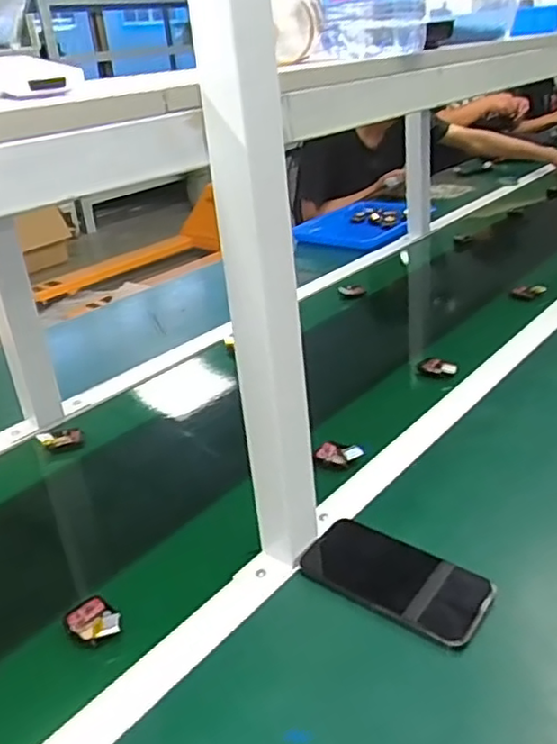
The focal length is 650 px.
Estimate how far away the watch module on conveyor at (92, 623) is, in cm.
55.6
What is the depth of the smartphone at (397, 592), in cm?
57.7
